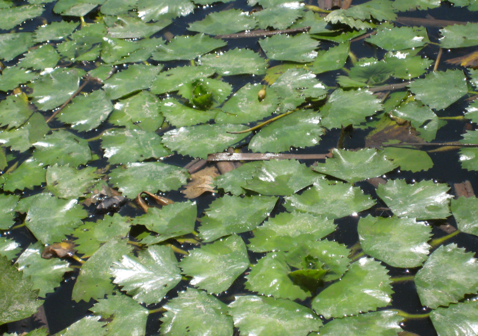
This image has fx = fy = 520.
Find the distance between the green floating leaf at (330, 199) and the camera. Answer in meters. A rough figure will do. Tell me briefly.

0.36 m or so.

Find the distance between the brown withered leaf at (392, 132) and the camera. Answer in meters. A rough figure will do. Tell me briefly.

0.39 m or so.

Find the distance between the broken stem fragment at (264, 32) and the camera. Answer in meters. A rough figure will do. Tell me briefly.

0.50 m or so.

Find the distance between the brown stick at (262, 156) and the camera. Answer in meters. A rough figure will do. Tell me briefly.

0.39 m or so.

